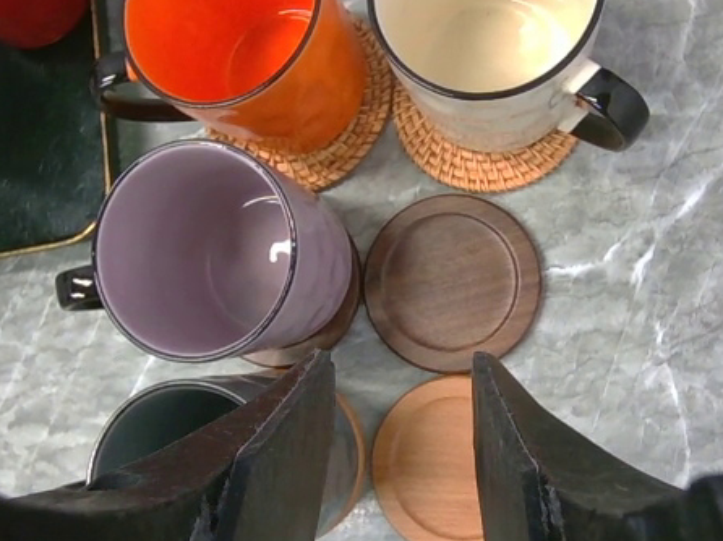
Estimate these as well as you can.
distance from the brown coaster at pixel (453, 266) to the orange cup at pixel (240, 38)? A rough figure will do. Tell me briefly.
166 millimetres
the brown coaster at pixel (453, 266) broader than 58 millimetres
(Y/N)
Y
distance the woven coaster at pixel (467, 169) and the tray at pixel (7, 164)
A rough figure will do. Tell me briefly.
I get 276 millimetres.
